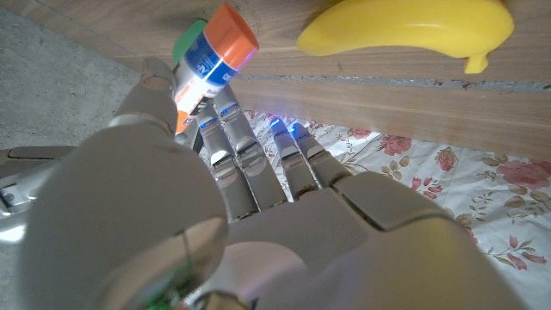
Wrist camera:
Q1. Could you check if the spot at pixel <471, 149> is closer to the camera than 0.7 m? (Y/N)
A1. Y

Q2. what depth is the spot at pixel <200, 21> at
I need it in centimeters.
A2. Approximately 25.5 cm.

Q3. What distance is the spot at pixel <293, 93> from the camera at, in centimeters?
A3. 41.6 cm.

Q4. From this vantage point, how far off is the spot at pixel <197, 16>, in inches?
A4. Maybe 10.0 in.

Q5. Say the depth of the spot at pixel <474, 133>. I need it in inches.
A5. The depth is 12.9 in.

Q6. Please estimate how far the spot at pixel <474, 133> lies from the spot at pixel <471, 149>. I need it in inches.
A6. Best guess: 3.9 in.

